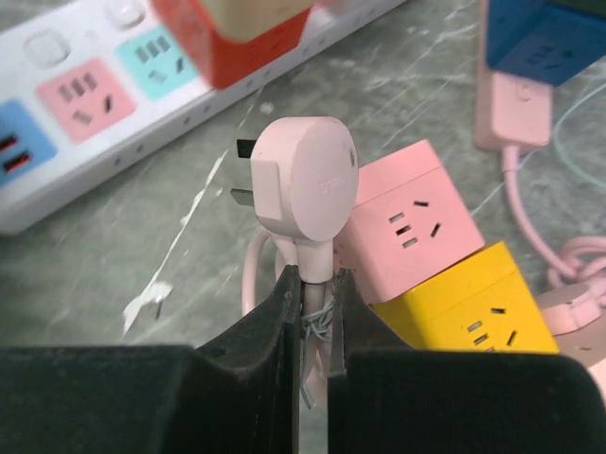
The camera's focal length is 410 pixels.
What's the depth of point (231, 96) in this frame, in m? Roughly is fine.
The camera is 0.24 metres from point (231, 96).
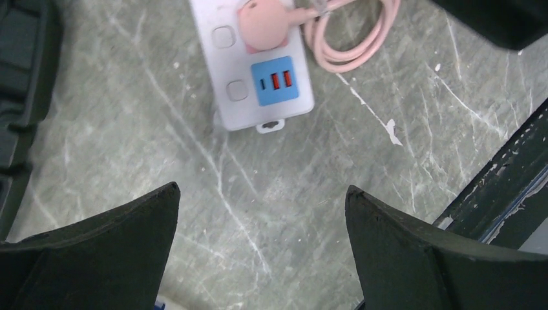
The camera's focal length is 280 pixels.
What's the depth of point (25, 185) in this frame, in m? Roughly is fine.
The camera is 0.23 metres from point (25, 185).
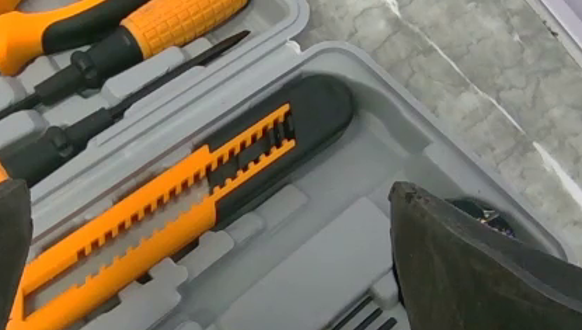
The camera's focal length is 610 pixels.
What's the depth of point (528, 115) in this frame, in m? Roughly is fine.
The camera is 0.26 metres from point (528, 115).
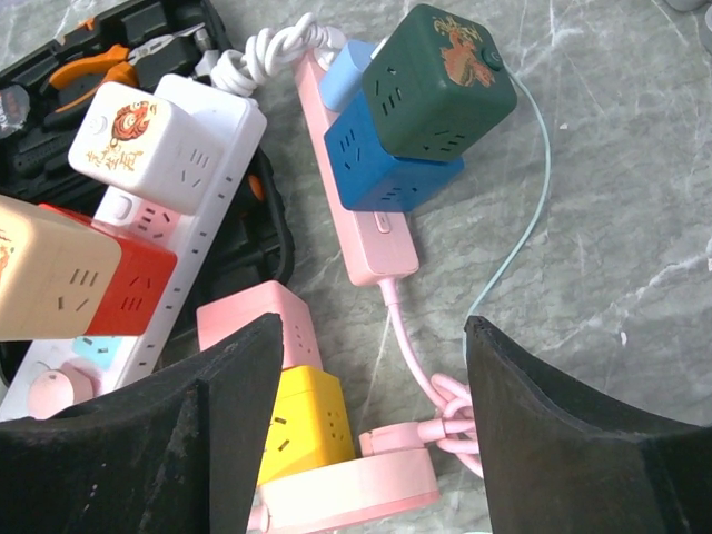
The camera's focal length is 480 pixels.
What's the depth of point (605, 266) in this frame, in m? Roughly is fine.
The camera is 0.31 metres from point (605, 266).
